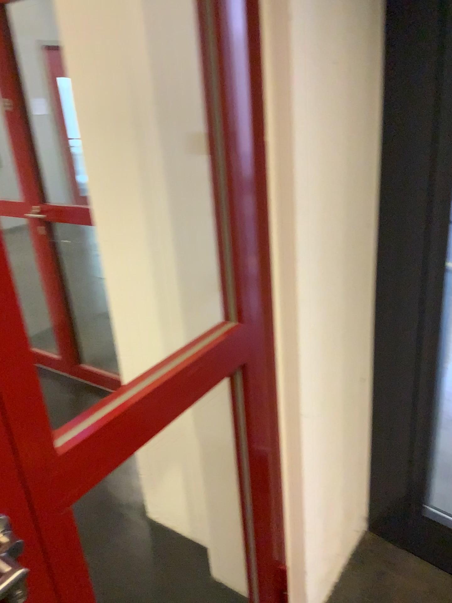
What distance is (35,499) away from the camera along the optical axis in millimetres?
687

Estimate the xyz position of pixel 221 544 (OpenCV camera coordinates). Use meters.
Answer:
(-0.01, 0.82, 1.65)

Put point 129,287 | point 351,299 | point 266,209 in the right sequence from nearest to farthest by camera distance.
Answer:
point 266,209 < point 351,299 < point 129,287

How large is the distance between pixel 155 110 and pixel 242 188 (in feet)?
1.08

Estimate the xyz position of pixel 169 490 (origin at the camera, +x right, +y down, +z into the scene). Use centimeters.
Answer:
(-21, 73, 189)

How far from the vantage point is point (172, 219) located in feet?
4.09

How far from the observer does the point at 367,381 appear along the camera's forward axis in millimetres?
1562

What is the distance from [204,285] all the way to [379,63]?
69 cm

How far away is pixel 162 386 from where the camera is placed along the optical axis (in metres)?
0.89

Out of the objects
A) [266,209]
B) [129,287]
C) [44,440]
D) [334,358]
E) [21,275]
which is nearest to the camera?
[44,440]

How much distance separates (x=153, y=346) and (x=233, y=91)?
2.75 ft

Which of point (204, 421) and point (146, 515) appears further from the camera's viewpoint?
point (146, 515)

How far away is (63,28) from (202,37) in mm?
492

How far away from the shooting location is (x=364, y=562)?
1738 millimetres

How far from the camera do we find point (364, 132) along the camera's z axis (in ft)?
4.06

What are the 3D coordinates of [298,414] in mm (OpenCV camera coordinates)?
(192, 310, 1297)

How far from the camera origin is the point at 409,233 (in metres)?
1.41

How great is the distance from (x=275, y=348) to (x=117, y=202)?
0.69 metres

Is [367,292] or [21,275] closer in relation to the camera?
[367,292]

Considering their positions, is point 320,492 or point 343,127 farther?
point 320,492

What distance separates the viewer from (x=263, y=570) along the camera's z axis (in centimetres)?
135

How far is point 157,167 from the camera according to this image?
129 cm

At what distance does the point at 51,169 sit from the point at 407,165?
1.89m
